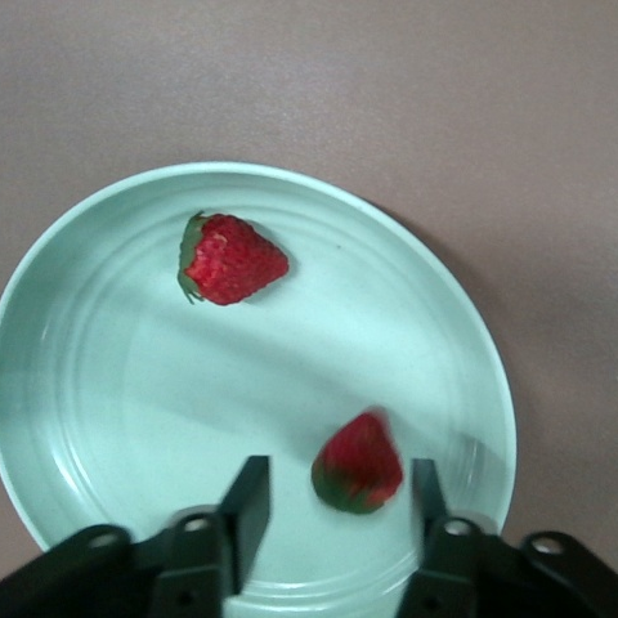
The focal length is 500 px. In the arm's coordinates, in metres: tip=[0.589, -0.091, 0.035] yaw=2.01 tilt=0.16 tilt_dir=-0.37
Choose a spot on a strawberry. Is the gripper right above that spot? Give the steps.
Strawberry: pixel (358, 465)
Spot straight below the gripper: (346, 480)
Offset right in the picture ≈ 0.004 m
Offset up in the picture ≈ 0.006 m
Picture right, in the arm's axes = (cos(yaw), sin(yaw)) = (cos(2.01), sin(2.01)) = (-0.425, 0.905)
Picture up, in the arm's axes = (-sin(yaw), cos(yaw)) = (-0.905, -0.425)
Move = offset right * picture right + offset up * picture up = 0.004 * (-0.425, 0.905) + 0.006 * (-0.905, -0.425) = (-0.007, 0.001) m
Goal = tip + move = (0.589, -0.091) + (-0.007, 0.001) = (0.582, -0.090) m
Length of the move = sqrt((-0.007)^2 + 0.001^2) = 0.007 m
Lined up (within 0.02 m)? 0.007 < 0.02, so yes
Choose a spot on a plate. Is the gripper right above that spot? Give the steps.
Plate: pixel (97, 388)
Spot straight below the gripper: (346, 480)
Offset right in the picture ≈ -0.105 m
Offset up in the picture ≈ 0.027 m
Picture right, in the arm's axes = (cos(yaw), sin(yaw)) = (cos(2.01), sin(2.01)) = (-0.425, 0.905)
Picture up, in the arm's axes = (-sin(yaw), cos(yaw)) = (-0.905, -0.425)
Move = offset right * picture right + offset up * picture up = -0.105 * (-0.425, 0.905) + 0.027 * (-0.905, -0.425) = (0.020, -0.106) m
Goal = tip + move = (0.589, -0.091) + (0.020, -0.106) = (0.609, -0.197) m
Length of the move = sqrt(0.020^2 + (-0.106)^2) = 0.108 m
Lined up (within 0.02 m)? 0.108 >= 0.02, so no
